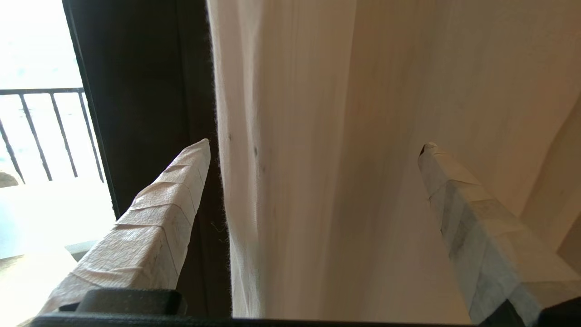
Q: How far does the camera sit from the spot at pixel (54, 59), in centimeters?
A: Around 149.4 centimeters
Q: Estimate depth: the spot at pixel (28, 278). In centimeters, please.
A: Around 126.4 centimeters
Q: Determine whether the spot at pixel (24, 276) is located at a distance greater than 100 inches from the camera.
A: Nope
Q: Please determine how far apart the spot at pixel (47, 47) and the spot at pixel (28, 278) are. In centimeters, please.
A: Around 110.3 centimeters
